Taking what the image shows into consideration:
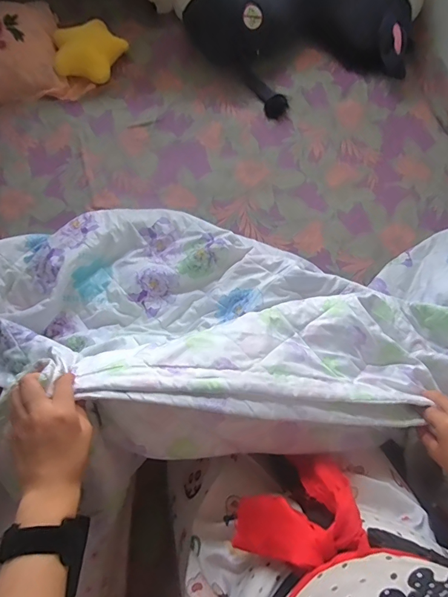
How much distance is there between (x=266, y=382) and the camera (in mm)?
476

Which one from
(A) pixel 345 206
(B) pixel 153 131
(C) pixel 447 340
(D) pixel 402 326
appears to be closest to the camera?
(D) pixel 402 326

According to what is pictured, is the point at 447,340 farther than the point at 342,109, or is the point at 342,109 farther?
the point at 342,109

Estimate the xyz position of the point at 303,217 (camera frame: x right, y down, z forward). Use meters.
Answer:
(0.194, -0.197, 0.950)

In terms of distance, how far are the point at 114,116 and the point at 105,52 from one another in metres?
0.19

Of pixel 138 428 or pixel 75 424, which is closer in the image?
pixel 75 424

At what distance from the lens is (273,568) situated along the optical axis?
404 millimetres

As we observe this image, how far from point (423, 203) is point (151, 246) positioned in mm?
669

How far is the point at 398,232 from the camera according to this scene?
0.91 m

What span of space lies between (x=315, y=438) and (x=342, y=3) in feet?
3.84

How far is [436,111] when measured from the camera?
1.07 meters

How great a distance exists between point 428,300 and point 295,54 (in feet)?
2.71

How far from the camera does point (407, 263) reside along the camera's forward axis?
2.809 ft

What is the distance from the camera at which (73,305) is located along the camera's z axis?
2.598 ft

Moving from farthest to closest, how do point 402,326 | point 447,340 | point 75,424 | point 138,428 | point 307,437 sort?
point 447,340 → point 402,326 → point 307,437 → point 138,428 → point 75,424

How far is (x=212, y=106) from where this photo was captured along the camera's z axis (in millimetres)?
1083

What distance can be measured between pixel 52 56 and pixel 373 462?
1.25 m

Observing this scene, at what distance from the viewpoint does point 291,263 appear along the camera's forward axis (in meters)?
0.72

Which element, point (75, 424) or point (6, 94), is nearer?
point (75, 424)

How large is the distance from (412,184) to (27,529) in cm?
102.8

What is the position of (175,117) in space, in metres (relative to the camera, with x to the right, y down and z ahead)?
(-0.131, -0.491, 1.058)

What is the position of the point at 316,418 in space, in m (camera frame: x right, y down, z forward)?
(0.114, 0.148, 0.480)

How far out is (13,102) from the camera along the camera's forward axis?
1084 millimetres
